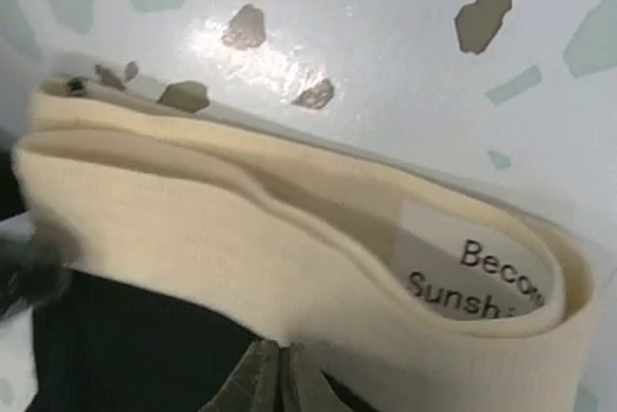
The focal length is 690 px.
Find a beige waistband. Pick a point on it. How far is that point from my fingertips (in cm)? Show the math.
Where the fingertips would meet: at (277, 355), depth ≈ 14.9 cm
Beige waistband: at (467, 297), depth ≈ 14.5 cm
Ahead = object depth − fingertip depth = 14.5 − 14.9 = -0.4 cm
Right of the fingertips ≈ 4.0 cm
Down from the fingertips ≈ -1.3 cm
Total distance = √(ahead² + right² + down²) = √((-0.4)² + 4.0² + (-1.3)²) = 4.2 cm
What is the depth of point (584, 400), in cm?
15.8
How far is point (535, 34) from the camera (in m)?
0.128
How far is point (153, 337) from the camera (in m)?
0.180
